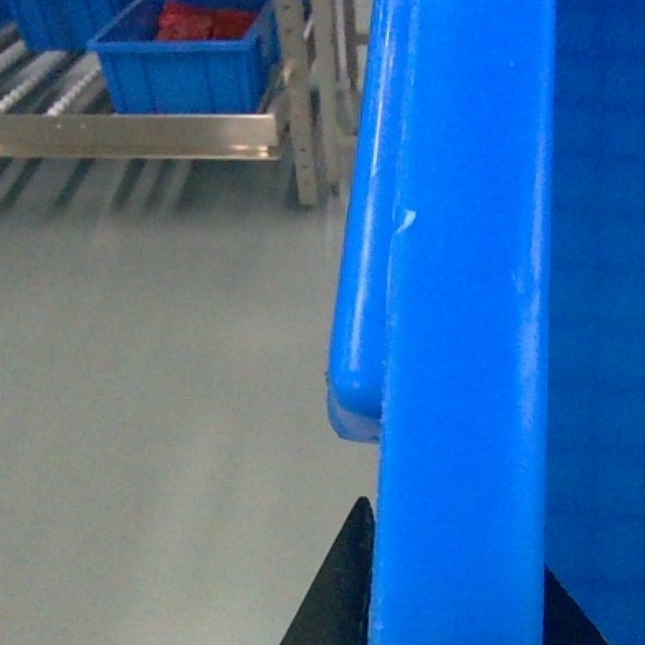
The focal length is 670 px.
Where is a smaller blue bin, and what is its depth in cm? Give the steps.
Location: (197, 78)
Edge pixels: (90, 46), (273, 46)
Size in the image = 273 - 90 = 183 px
Actual size ~ 37.3 cm
Distance = focal length * actual size / size in the image = 670 * 37.3 / 183 = 136.6 cm
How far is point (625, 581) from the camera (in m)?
0.209
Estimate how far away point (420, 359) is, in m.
0.066
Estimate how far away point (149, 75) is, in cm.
137.1
